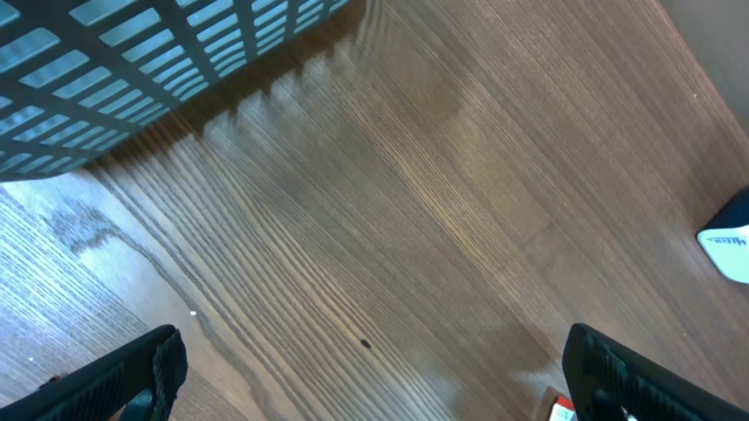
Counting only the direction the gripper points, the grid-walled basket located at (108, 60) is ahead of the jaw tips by 12.3 cm.
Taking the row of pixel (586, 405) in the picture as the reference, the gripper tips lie above it.
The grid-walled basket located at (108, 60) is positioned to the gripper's left.
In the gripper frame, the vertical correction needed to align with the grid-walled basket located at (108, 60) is 5.8 cm up.
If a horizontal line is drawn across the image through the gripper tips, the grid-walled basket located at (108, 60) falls above it.
